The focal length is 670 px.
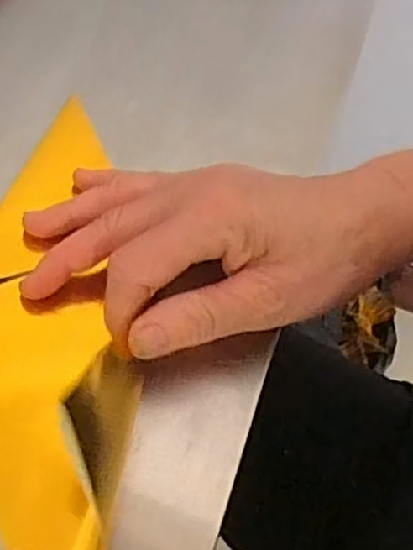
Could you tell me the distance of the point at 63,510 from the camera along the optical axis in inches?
10.24

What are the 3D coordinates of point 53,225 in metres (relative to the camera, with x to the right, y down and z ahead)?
(-0.074, -0.024, 0.313)

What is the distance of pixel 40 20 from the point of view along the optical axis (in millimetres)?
414

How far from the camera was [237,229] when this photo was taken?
0.266m

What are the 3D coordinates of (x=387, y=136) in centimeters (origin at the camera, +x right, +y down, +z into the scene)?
(24.8, -19.4, 100.1)

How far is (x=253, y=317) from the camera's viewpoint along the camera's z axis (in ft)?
0.893

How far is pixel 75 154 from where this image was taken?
345 millimetres

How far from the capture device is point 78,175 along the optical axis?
0.334 meters

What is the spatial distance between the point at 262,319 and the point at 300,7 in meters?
0.264

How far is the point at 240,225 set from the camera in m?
0.266

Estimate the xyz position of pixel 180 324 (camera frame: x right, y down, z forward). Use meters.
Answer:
(-0.012, 0.020, 0.267)

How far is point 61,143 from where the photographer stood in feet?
1.142

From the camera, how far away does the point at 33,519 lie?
255mm

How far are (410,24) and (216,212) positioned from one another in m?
0.711
